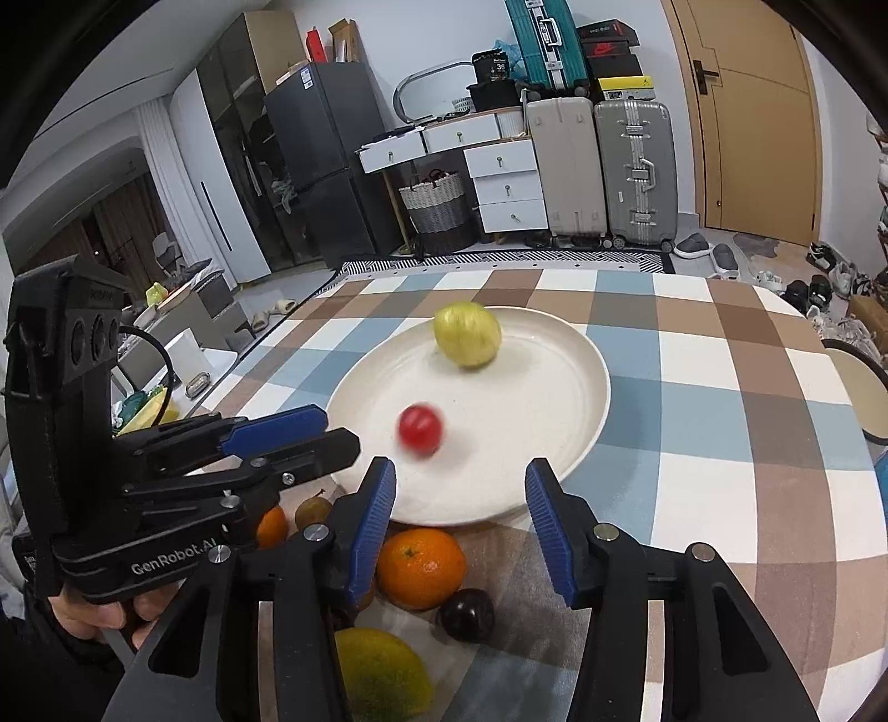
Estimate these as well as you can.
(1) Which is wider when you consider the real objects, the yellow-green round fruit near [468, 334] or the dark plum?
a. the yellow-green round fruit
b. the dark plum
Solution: a
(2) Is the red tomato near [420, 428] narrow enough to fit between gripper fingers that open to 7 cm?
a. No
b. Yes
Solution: b
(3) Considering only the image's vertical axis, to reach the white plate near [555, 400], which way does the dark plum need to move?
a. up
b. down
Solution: a
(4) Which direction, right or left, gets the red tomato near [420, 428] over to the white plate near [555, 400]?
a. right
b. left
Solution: a
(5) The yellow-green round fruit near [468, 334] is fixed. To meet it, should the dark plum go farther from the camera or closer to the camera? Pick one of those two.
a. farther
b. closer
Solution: a
